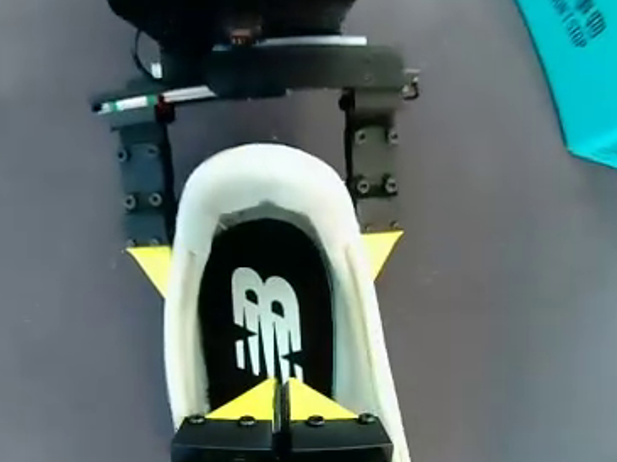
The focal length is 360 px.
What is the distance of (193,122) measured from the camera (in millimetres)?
203

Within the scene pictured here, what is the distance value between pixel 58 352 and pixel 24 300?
4.2 cm

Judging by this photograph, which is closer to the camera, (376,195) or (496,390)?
(376,195)

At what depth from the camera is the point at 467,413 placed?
0.636ft

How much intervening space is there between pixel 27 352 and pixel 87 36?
23.4cm

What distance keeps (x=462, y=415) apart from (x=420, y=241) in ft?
0.386

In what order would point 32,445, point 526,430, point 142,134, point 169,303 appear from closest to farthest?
point 169,303 < point 142,134 < point 32,445 < point 526,430

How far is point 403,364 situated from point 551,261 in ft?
0.464

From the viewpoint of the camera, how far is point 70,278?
17.7 cm

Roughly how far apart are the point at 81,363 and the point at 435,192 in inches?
9.52

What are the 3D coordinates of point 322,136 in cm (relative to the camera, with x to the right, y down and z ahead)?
(0.9, -5.8, 21.2)

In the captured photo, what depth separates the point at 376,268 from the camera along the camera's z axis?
15.0 cm

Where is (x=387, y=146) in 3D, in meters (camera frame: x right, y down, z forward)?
(0.032, -0.034, 0.140)

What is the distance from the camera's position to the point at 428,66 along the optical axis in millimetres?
234

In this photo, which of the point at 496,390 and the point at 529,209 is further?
the point at 529,209

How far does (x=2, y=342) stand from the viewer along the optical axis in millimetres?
161

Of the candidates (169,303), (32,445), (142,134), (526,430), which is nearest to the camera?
(169,303)

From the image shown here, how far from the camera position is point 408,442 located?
18.6cm

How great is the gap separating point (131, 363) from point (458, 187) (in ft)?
0.752

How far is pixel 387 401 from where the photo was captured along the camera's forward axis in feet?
0.322

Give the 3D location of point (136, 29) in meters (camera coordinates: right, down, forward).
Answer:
(-0.124, -0.152, 0.211)

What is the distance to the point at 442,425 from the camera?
7.50 inches

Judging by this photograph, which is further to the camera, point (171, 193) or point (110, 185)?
point (110, 185)
